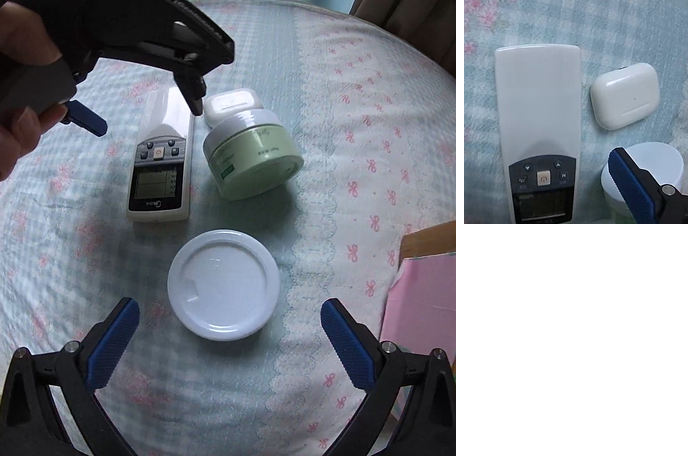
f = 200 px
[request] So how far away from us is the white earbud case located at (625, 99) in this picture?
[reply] 12 cm
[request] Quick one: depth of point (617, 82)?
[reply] 12 cm
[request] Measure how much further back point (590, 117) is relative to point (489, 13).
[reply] 3 cm
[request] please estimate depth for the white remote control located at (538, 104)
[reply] 11 cm
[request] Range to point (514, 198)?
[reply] 12 cm
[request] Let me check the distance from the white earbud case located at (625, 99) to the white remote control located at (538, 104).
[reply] 6 cm
